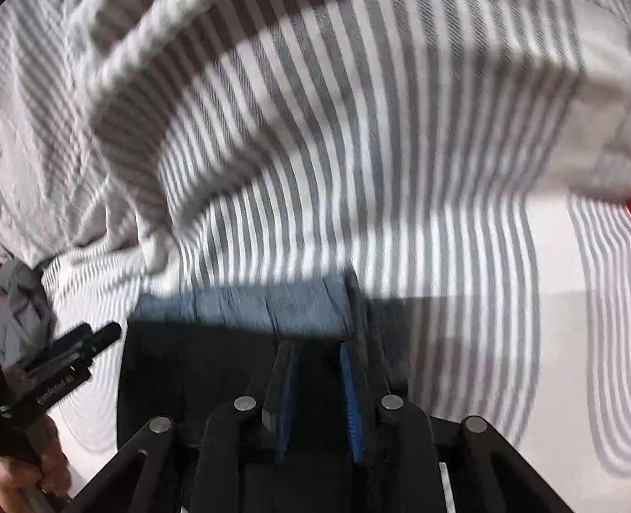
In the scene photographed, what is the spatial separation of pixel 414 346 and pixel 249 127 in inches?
7.59

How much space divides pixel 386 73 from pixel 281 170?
10.3cm

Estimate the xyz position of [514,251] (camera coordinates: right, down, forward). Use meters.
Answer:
(0.147, -0.006, 0.172)

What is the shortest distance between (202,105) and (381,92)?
11.9cm

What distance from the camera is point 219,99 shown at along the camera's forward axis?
163 millimetres

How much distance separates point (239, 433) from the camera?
0.063 meters

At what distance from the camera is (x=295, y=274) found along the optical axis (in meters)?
0.229

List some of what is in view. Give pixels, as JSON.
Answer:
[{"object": "pants", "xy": [196, 379]}, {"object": "blue band", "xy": [250, 306]}]

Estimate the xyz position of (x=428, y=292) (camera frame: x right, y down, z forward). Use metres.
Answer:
(0.083, 0.025, 0.195)

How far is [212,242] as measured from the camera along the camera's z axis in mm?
256

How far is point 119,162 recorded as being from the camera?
196 mm

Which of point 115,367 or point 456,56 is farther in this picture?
point 115,367

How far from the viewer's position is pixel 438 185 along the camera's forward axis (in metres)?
0.185

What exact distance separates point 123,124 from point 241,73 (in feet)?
0.353

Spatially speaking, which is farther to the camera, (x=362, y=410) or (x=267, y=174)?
(x=267, y=174)

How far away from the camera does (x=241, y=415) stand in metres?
0.070

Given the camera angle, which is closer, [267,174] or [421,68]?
[421,68]

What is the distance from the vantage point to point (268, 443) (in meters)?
0.064
